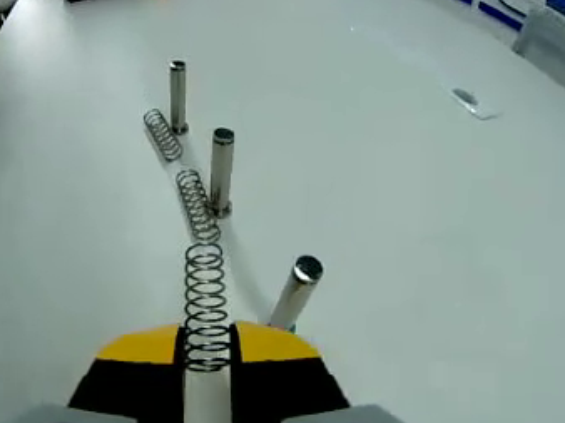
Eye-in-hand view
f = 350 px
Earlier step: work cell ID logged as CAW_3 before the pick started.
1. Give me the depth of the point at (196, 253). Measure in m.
0.193
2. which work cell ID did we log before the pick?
The logged work cell ID was CAW_3.
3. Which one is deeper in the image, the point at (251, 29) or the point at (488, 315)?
point at (251, 29)
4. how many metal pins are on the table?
three pins
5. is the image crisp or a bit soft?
It's a bit soft, with fine detail slightly blurred.
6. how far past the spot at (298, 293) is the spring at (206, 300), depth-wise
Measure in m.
0.040
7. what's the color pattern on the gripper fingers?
yellow and black sections
